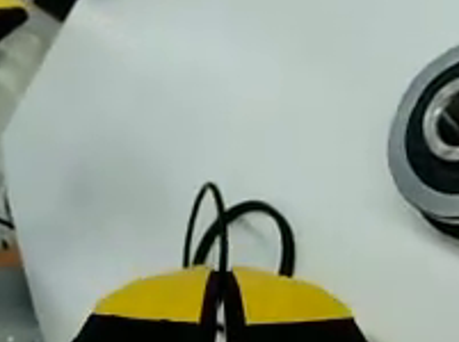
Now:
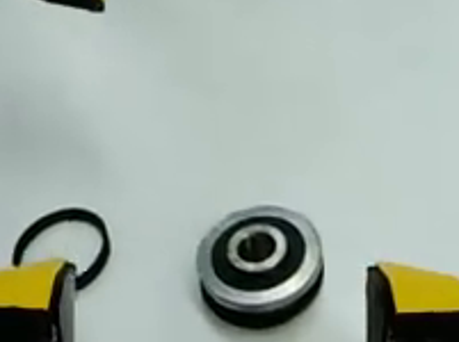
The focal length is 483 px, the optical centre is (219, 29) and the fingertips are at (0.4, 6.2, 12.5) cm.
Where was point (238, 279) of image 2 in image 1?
out of view
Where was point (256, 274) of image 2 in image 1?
out of view
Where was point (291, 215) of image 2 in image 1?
out of view
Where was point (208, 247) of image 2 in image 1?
[400, 150]
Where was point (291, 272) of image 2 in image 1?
out of view
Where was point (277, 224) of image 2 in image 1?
out of view
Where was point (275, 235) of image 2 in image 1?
out of view
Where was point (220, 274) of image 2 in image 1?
[436, 188]
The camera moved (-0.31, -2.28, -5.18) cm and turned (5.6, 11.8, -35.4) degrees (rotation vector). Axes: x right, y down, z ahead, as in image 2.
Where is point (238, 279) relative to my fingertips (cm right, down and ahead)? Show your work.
Same point in image 1: out of view, so can't triangulate
Depth ≈ 13.8 cm
Right of the camera ≈ 0.6 cm
Down from the camera ≈ 7.9 cm
Offset = (right, down, depth) − fingertips = (0.6, 7.9, 13.8) − (0.4, 6.2, 12.5) = (0.2, 1.7, 1.3) cm
If I closed now, would that point be between the fingertips? maybe
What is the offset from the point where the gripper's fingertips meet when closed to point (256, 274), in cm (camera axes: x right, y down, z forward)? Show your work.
Same point in image 1: out of view, so can't triangulate
Depth ≈ 13.8 cm
Right of the camera ≈ 1.2 cm
Down from the camera ≈ 7.7 cm
Offset = (right, down, depth) − fingertips = (1.2, 7.7, 13.8) − (0.4, 6.2, 12.5) = (0.8, 1.5, 1.3) cm
If I closed now, would that point be between the fingertips? maybe
